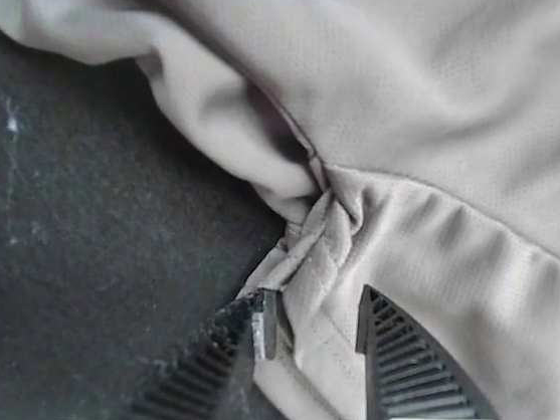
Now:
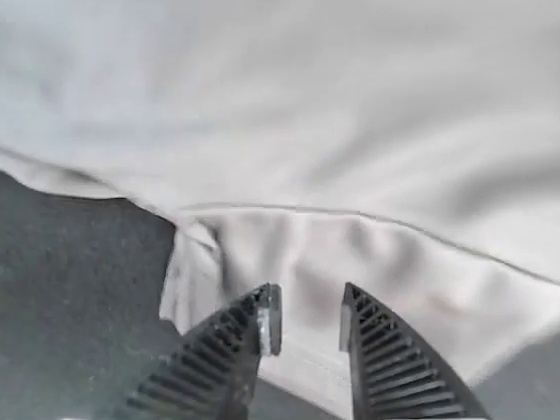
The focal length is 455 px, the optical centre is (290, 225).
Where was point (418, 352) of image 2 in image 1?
on the gripper
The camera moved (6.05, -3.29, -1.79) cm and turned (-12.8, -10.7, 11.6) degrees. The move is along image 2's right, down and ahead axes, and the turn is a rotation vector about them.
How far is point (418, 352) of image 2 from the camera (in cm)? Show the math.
In image 1: it moves with the camera, so can't triangulate
Depth by eye ≈ 10.1 cm
